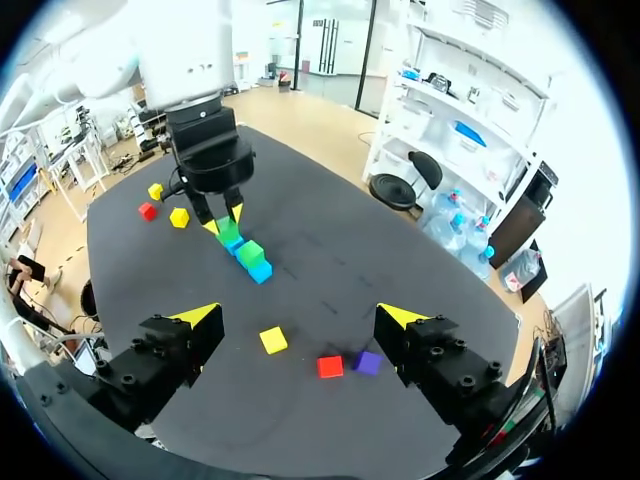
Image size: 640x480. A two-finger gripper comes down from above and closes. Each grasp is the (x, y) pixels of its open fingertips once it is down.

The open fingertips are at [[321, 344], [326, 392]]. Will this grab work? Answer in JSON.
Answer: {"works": true}

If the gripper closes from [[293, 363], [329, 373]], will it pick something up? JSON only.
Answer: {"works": false, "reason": "finger_hits_object"}

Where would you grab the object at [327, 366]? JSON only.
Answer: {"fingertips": [[309, 369], [345, 366]]}

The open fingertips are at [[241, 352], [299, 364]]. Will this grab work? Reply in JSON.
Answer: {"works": false, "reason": "slips"}

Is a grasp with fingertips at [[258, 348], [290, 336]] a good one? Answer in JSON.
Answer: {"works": true}

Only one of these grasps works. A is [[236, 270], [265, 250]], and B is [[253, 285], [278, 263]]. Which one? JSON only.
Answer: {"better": "A", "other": "misses"}

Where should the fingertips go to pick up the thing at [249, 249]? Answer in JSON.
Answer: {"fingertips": [[242, 273], [267, 254]]}

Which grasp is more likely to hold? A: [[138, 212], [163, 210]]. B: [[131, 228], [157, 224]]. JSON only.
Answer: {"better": "A", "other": "misses"}

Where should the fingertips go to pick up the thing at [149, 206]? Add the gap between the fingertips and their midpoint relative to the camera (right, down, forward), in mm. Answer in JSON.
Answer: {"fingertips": [[143, 223], [158, 208]], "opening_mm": 54, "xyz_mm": [-373, -41, 410]}

